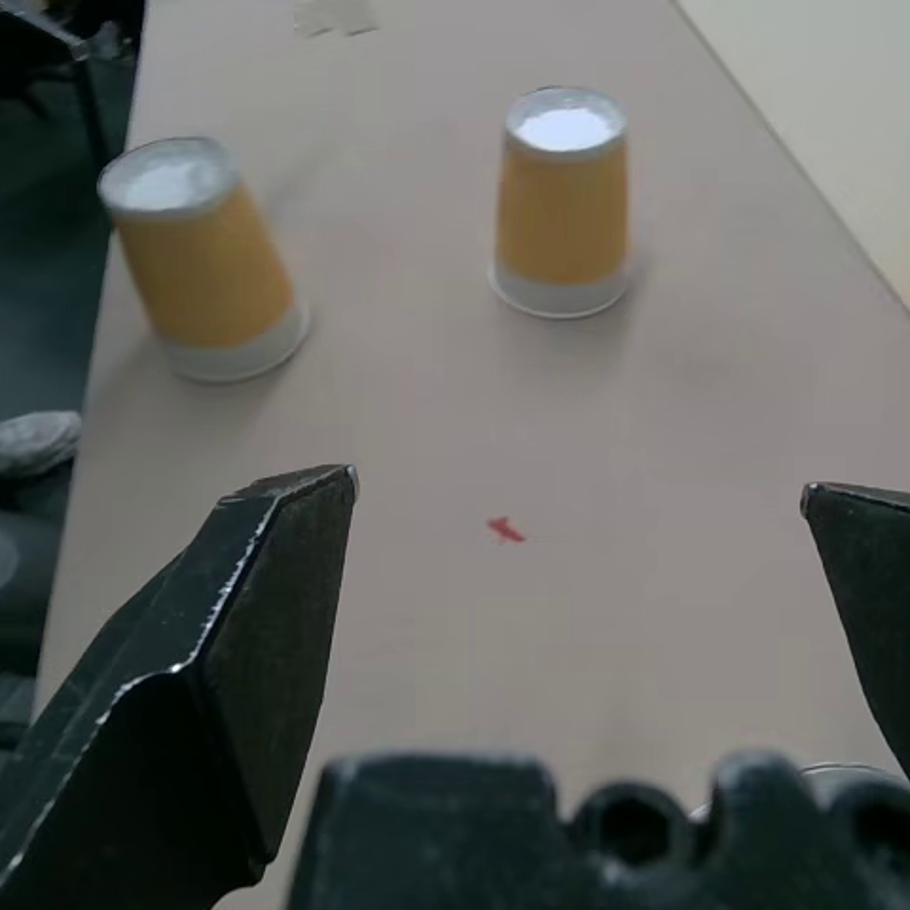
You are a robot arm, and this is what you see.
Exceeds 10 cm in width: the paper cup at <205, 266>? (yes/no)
no
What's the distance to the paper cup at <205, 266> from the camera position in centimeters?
approximately 30.0 cm
